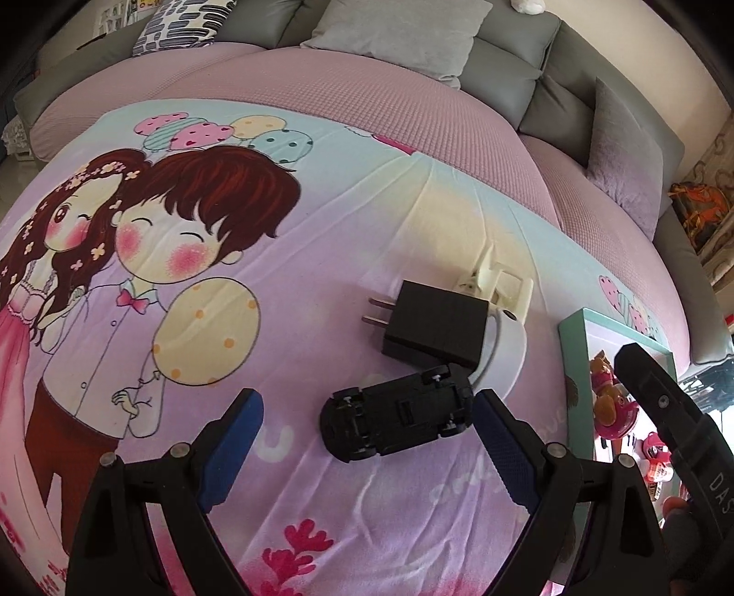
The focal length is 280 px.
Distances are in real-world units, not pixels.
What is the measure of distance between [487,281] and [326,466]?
147 mm

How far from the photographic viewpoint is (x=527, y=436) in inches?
3.00

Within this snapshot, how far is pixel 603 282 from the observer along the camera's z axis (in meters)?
0.269

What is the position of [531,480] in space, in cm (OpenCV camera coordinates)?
(4.9, 4.9, 6.2)

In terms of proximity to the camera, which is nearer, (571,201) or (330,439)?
(330,439)

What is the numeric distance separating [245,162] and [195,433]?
0.656 ft

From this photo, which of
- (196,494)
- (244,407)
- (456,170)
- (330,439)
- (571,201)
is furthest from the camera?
(571,201)

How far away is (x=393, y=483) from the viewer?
12.6 centimetres

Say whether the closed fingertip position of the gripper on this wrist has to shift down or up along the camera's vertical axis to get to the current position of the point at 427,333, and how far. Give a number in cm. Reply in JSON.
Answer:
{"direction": "up", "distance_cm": 2.6}

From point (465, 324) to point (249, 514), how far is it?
0.144 m

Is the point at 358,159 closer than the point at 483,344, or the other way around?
the point at 483,344

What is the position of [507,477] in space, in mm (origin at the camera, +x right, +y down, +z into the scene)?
(49, 56, 77)

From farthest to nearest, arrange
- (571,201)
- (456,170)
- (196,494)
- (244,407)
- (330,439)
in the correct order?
(571,201), (456,170), (330,439), (244,407), (196,494)

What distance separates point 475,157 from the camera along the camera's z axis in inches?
12.76

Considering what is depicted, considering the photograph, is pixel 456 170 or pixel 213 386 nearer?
pixel 213 386

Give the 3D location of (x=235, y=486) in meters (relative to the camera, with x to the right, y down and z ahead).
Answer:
(-0.061, 0.081, 0.105)

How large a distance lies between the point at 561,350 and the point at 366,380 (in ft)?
0.562

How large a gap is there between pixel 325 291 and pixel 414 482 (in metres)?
0.117

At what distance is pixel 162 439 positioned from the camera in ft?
0.337

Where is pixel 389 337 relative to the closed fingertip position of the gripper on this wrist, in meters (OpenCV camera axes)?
(0.012, -0.024, 0.008)

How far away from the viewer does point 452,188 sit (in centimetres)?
24.5

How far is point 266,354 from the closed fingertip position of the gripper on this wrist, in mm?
54

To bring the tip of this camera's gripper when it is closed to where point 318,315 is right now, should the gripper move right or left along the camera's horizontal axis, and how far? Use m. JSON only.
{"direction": "left", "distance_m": 0.026}

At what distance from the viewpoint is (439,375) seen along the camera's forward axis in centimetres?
12.6

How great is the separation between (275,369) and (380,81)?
0.505 meters

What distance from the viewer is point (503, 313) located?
0.143 m

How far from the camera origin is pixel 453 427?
11.9 cm
